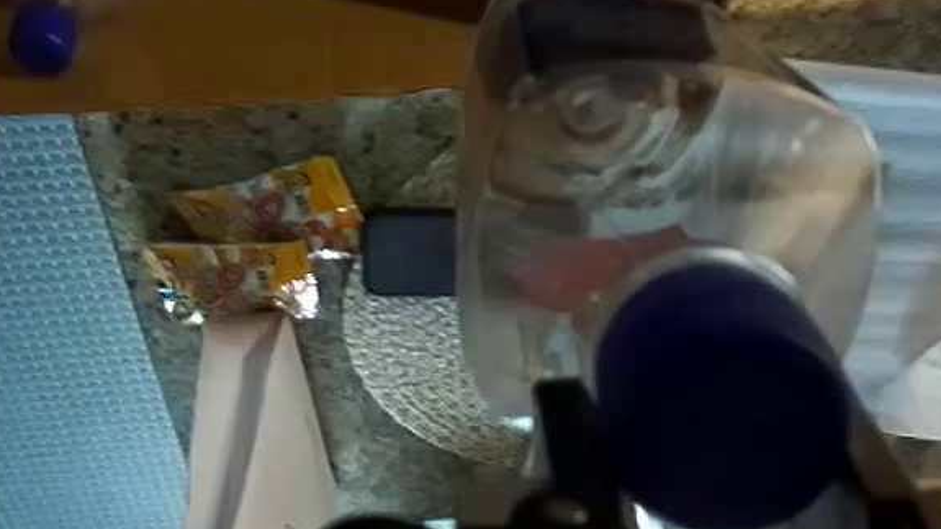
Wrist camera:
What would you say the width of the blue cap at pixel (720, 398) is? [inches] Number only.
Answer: 1.1
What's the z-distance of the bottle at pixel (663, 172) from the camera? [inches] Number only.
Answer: 7.4
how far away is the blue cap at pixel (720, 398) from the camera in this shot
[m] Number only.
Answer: 0.150
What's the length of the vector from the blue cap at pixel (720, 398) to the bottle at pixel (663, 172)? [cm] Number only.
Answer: 5.1
